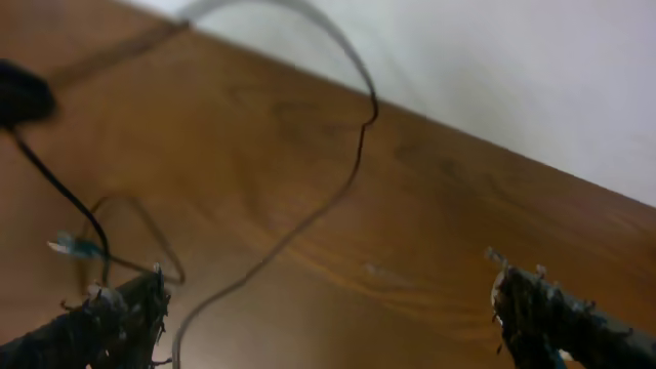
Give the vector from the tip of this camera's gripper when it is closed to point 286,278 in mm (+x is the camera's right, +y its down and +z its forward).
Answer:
(-59, 113, 418)

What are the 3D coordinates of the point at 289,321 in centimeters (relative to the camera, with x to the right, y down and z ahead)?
(-5.2, 20.6, 49.2)

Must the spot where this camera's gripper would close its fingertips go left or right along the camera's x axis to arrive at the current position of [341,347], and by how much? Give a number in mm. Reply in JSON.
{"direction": "right", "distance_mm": 25}

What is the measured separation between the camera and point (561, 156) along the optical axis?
0.59 meters

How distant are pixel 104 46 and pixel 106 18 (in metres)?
0.07

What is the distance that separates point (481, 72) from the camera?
498mm

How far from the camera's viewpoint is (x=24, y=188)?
529mm

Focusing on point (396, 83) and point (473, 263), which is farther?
point (396, 83)

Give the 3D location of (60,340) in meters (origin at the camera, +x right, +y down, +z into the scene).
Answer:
(-0.049, 0.030, 0.061)

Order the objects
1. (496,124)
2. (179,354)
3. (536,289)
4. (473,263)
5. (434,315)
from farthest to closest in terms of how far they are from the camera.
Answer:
(496,124) > (473,263) > (434,315) > (179,354) > (536,289)

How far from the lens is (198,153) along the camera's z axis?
573 mm

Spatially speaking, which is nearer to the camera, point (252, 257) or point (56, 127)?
point (252, 257)

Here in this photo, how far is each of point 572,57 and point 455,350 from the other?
436 mm

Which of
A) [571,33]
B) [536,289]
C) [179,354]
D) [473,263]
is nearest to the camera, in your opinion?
[536,289]

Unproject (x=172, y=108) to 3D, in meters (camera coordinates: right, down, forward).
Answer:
(-0.275, -0.135, 0.600)

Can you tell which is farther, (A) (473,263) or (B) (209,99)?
(B) (209,99)

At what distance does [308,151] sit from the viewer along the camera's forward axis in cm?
59.2

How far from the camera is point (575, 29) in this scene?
39.3cm

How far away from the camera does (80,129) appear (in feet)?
1.87

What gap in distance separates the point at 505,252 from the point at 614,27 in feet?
1.13

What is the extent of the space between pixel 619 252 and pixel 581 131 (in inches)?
9.11

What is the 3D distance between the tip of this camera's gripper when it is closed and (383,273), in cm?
45.5

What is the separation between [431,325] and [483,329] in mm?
83

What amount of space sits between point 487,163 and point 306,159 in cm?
33.2

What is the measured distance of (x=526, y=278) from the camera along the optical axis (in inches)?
3.25

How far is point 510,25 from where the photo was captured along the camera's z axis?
0.42 meters

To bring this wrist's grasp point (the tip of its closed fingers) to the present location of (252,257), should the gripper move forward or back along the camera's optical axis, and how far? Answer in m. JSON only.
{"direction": "forward", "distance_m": 0.425}
